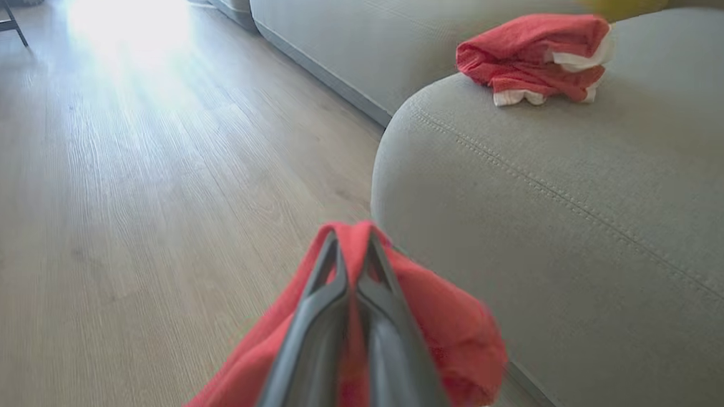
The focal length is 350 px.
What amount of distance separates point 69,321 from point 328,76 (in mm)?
924

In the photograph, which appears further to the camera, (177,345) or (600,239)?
(177,345)

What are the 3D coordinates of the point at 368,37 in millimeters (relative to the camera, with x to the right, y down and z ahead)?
(14, -420, 872)

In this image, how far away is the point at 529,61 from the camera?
16.45 inches

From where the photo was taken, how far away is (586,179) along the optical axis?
35.1 cm

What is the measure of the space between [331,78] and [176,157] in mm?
529

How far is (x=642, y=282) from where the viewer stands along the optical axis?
0.305 metres

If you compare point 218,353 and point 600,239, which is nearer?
point 600,239

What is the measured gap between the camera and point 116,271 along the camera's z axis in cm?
68.0

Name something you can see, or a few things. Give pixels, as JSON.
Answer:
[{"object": "red fabric", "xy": [451, 335]}]

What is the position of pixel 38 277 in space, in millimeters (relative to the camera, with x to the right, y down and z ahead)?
(-638, 146, 668)

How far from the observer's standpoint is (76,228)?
0.760 m

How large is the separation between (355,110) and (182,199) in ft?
1.937

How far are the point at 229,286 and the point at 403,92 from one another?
574 mm

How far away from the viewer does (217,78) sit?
1308 millimetres

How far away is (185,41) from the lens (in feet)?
5.248

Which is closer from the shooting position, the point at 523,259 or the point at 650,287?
the point at 650,287

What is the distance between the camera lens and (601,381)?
0.351 metres
